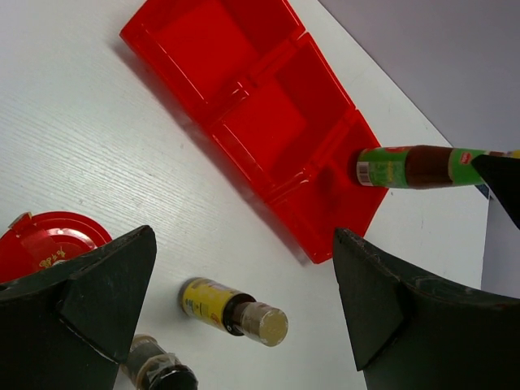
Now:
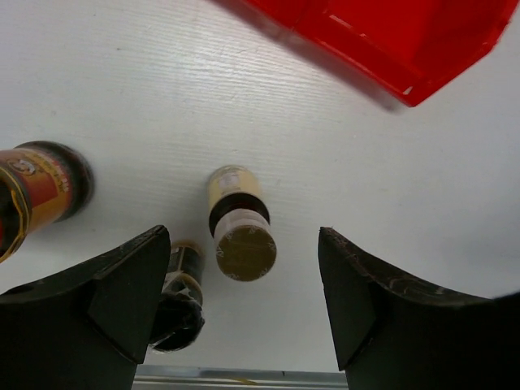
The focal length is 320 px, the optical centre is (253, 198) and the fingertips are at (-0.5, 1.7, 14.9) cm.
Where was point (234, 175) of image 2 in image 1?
[217, 283]
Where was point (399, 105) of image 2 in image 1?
[307, 261]
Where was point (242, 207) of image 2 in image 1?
[248, 301]
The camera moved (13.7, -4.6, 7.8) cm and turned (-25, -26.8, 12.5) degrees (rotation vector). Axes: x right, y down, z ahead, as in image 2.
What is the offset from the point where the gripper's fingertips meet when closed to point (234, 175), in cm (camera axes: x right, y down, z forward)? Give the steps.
Same point in image 1: (217, 283)
Lens distortion: small
With the camera's turn undone = (217, 283) rotated by (25, 26.8, -12.5) degrees = (377, 129)
Parallax in x = 377 - 234 = 143 px
Pixels from centre = 377 - 253 = 124 px
Depth = (focal length * move right - pixels from centre * move ahead) / parallax = (320 * 13.7 - 124 * 7.8) / 143 = (4384 - 967.2) / 143 = 3416.8 / 143 = 23.9 cm
Right of the camera = (x - centre x) * depth / focal length = (234 - 253) * 23.9 / 320 = -1.4 cm
Down from the camera = (y - centre y) * depth / focal length = (175 - 198) * 23.9 / 320 = -1.7 cm
Offset = (right, down, depth) - fingertips = (-1.4, -1.7, 23.9) - (-0.5, 1.7, 14.9) = (-0.9, -3.4, 9.0) cm
Is that point where the fingertips would close? no
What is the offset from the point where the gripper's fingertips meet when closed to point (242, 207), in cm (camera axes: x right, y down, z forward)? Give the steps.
Same point in image 1: (248, 301)
Lens distortion: small
With the camera's turn undone = (248, 301) rotated by (25, 26.8, -12.5) degrees = (416, 140)
Parallax in x = 416 - 242 = 174 px
Pixels from centre = 416 - 253 = 163 px
Depth = (focal length * move right - pixels from centre * move ahead) / parallax = (320 * 13.7 - 163 * 7.8) / 174 = (4384 - 1271.4) / 174 = 3112.6 / 174 = 17.9 cm
Right of the camera = (x - centre x) * depth / focal length = (242 - 253) * 17.9 / 320 = -0.6 cm
Down from the camera = (y - centre y) * depth / focal length = (207 - 198) * 17.9 / 320 = 0.5 cm
Offset = (right, down, depth) - fingertips = (-0.6, 0.5, 17.9) - (-0.5, 1.7, 14.9) = (-0.1, -1.2, 3.0) cm
Is that point where the fingertips would close? no
